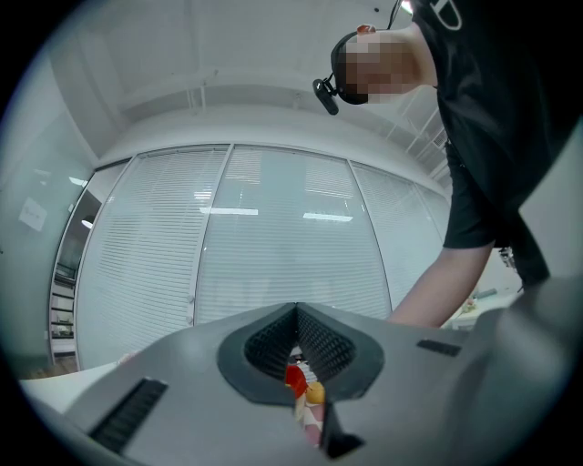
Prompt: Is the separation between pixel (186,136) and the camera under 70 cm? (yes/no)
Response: No.

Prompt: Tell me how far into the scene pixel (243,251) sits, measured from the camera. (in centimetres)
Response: 69.5 cm.

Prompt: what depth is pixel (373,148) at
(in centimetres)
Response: 152.3 cm.

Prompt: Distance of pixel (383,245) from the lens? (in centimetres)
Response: 89.0 cm.

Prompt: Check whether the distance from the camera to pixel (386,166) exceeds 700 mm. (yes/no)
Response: Yes.

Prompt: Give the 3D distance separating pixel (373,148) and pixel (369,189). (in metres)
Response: 0.944 m.

